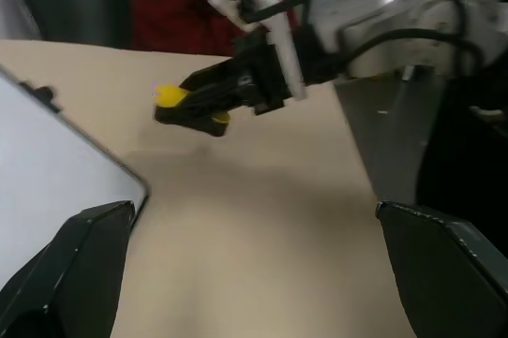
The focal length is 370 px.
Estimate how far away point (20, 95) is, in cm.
26.7
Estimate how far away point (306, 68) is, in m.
0.276
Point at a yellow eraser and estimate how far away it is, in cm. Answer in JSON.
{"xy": [169, 94], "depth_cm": 31.4}
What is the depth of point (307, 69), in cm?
27.6
